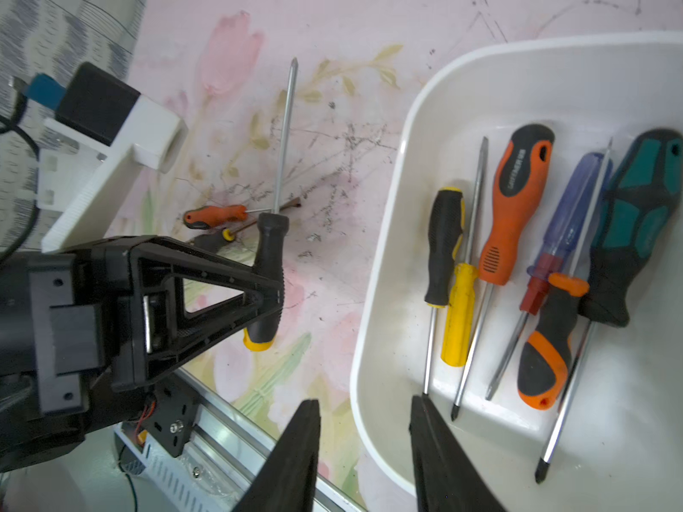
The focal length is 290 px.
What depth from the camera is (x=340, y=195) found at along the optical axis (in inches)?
11.11

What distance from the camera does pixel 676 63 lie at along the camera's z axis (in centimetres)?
12.7

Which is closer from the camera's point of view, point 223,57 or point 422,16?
point 422,16

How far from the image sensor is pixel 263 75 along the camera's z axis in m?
0.350

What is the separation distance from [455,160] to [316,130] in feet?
0.496

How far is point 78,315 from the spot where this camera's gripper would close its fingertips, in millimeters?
121

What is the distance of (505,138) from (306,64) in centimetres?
22.8

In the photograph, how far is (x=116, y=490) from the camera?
0.402 m

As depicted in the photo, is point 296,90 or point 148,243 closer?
point 148,243

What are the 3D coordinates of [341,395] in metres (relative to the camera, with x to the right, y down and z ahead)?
(0.001, 0.118, 0.263)

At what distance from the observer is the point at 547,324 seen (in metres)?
0.169

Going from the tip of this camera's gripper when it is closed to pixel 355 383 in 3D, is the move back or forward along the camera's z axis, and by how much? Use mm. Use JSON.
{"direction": "forward", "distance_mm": 89}

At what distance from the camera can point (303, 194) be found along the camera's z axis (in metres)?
0.304

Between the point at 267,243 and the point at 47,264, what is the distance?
0.101 m

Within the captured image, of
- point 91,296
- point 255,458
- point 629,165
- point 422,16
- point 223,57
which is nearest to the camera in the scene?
point 91,296

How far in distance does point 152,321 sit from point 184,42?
45.7 centimetres

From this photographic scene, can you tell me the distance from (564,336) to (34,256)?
0.859ft

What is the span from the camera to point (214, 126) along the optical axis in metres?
0.386

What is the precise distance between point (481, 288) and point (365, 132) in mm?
169

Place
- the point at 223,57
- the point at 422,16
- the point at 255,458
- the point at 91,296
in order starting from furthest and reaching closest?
1. the point at 223,57
2. the point at 255,458
3. the point at 422,16
4. the point at 91,296

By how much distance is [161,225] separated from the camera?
422 millimetres

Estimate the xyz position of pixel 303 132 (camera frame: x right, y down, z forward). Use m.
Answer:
(-0.039, -0.125, 0.312)

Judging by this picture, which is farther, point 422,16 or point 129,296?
point 422,16

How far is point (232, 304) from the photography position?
19.9 centimetres

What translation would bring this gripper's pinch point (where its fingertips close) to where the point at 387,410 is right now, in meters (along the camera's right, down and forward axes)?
(0.025, 0.052, 0.105)

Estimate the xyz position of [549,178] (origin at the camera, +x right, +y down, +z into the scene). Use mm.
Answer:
(149, -52, 194)

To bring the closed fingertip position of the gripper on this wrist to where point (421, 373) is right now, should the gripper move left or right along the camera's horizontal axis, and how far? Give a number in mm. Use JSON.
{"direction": "right", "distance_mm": 58}
